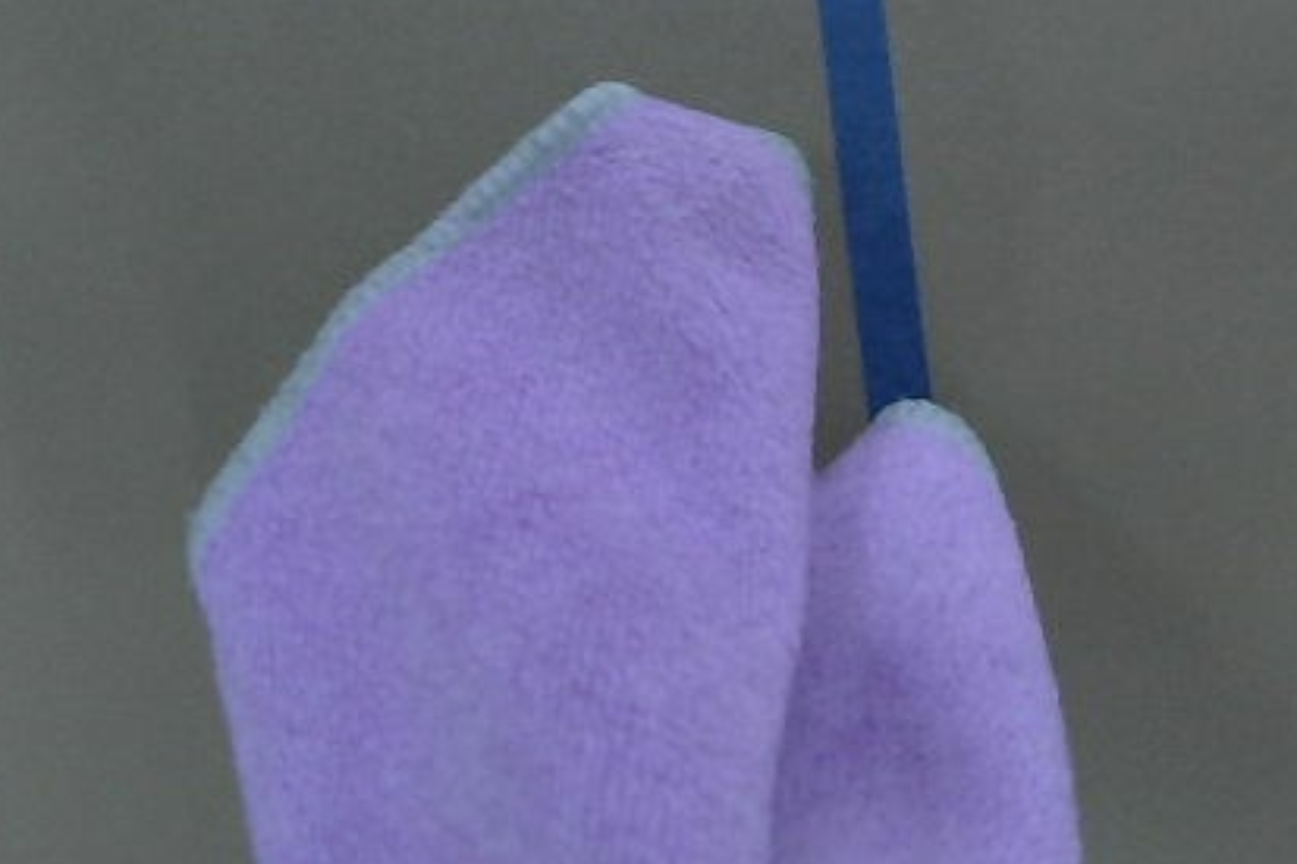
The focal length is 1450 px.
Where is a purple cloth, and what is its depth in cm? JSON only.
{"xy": [510, 545], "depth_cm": 18.1}
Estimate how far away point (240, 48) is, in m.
0.228
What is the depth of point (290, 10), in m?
0.227
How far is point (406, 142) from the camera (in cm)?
22.8
